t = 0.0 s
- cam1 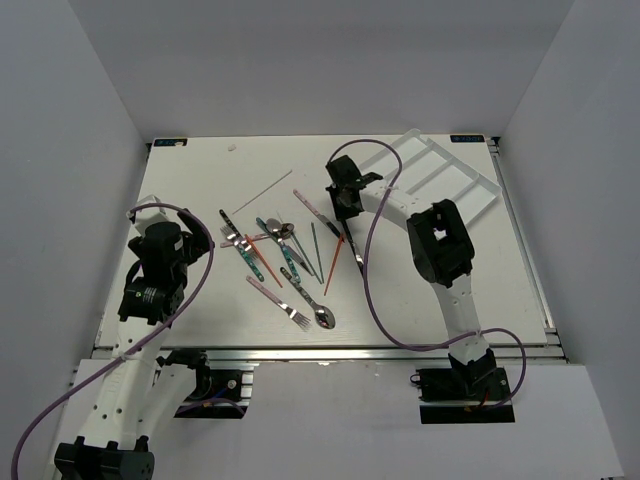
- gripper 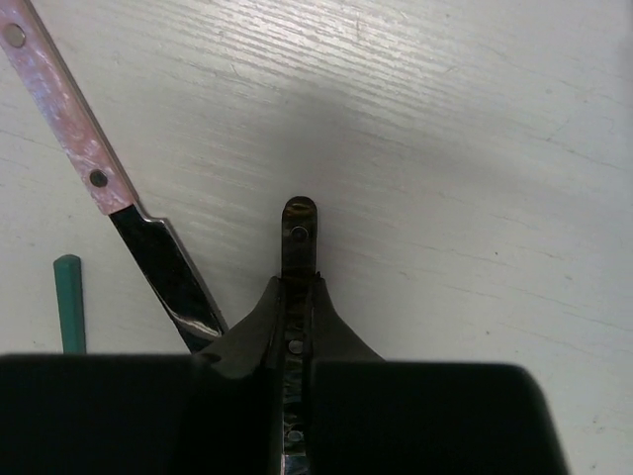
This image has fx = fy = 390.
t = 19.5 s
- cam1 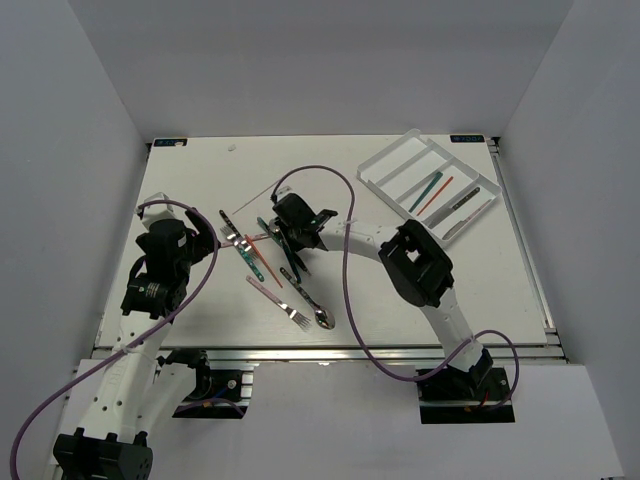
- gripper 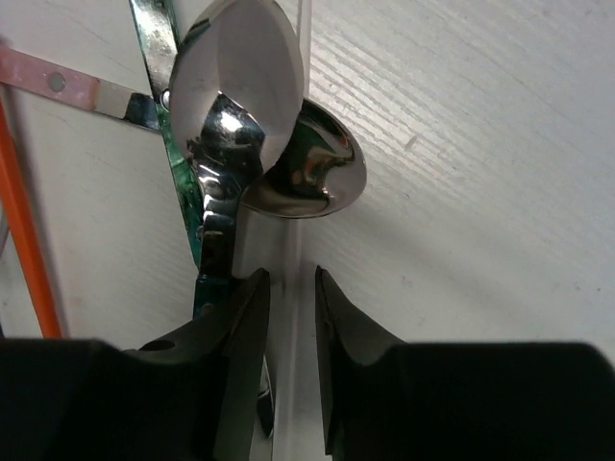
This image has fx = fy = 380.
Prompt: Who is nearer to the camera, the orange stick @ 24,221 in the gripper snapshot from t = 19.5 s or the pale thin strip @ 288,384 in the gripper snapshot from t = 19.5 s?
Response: orange stick

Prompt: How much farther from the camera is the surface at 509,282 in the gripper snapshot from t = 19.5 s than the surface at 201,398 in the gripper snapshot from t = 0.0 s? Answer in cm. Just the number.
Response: 10.9

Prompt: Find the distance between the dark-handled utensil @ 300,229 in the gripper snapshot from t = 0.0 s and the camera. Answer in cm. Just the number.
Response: 13.8

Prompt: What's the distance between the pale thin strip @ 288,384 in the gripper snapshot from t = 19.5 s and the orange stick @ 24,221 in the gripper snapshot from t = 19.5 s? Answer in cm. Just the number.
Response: 12.2

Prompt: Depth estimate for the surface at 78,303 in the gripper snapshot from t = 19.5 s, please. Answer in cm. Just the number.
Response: 15.4

